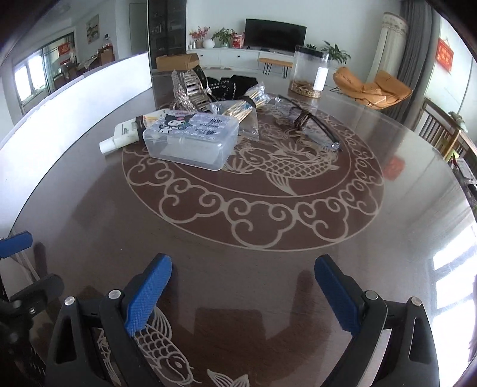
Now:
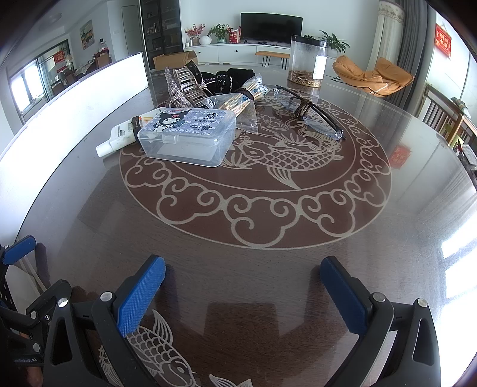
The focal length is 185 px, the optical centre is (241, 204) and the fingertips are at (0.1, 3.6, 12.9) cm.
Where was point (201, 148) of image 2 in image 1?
[204, 151]
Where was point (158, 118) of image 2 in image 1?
[163, 120]
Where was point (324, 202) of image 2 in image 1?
[319, 209]
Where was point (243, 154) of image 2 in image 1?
[244, 160]
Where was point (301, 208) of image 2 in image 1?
[297, 214]
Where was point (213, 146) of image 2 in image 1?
[217, 151]
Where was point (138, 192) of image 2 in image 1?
[140, 190]
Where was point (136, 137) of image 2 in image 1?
[141, 136]
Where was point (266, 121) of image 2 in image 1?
[267, 129]
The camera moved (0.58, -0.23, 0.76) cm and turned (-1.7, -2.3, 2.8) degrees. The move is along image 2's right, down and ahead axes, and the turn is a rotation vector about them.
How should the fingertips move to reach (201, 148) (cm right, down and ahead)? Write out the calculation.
In image 1: (204, 151)
Lens distortion: small
Corrected for the turn = (204, 151) rotated by (1.7, 2.3, -2.8) degrees = (209, 147)
Parallax in x = 209 − 201 = 8 px, too small to triangulate
Depth by eye ≈ 15.4 cm
Right of the camera ≈ -3.5 cm
Down from the camera ≈ -4.9 cm
From the fingertips = (right, down, depth) − fingertips = (-3.5, -4.9, 15.4) − (0.1, 3.6, 12.9) = (-3.6, -8.5, 2.5) cm
If I closed now, would that point be between the fingertips? no
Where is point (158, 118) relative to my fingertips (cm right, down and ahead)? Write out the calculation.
In image 1: (163, 120)
Lens distortion: too large to triangulate
Depth by eye ≈ 16.7 cm
Right of the camera ≈ -8.9 cm
Down from the camera ≈ -9.2 cm
From the fingertips = (right, down, depth) − fingertips = (-8.9, -9.2, 16.7) − (0.1, 3.6, 12.9) = (-9.0, -12.8, 3.8) cm
If I closed now, would that point be between the fingertips? no
